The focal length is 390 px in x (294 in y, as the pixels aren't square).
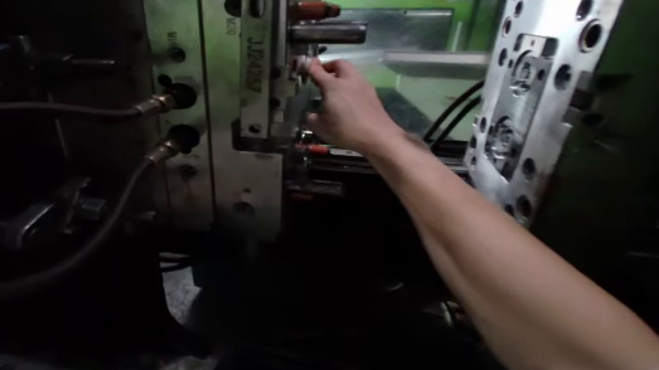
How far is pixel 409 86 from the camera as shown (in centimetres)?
156.9

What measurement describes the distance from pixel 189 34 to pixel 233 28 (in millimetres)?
38

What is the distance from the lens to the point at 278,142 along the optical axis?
0.373m

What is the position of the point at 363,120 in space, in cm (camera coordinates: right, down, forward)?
(2.8, -7.2, 33.7)

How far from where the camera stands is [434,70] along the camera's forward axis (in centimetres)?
121.4

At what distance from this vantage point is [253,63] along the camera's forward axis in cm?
28.4

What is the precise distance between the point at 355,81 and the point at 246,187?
0.170m

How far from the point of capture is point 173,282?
192.2cm

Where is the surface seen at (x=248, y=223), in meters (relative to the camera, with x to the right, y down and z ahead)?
(-0.086, 0.054, 0.422)

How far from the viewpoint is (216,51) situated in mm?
291

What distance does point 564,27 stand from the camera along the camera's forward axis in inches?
12.63

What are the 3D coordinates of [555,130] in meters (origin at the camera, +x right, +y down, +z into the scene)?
(0.173, -0.059, 0.338)

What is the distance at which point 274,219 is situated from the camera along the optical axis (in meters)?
0.403

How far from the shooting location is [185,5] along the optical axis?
0.268m

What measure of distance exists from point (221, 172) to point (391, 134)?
0.542ft
